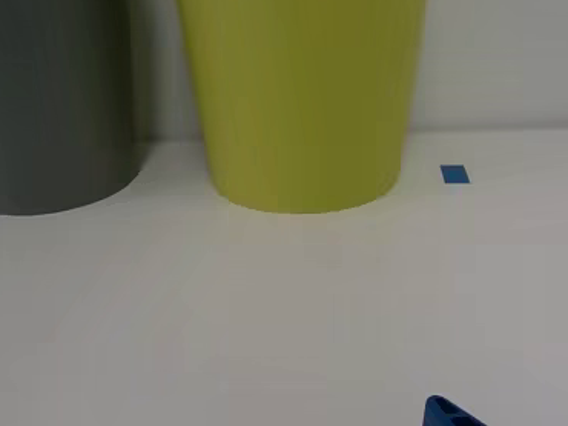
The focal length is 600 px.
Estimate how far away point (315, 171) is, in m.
0.437
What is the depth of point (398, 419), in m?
0.271
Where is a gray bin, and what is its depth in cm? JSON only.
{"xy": [16, 54], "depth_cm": 42.3}
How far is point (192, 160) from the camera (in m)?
0.575
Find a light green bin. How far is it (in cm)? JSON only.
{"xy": [303, 28], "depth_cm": 38.1}
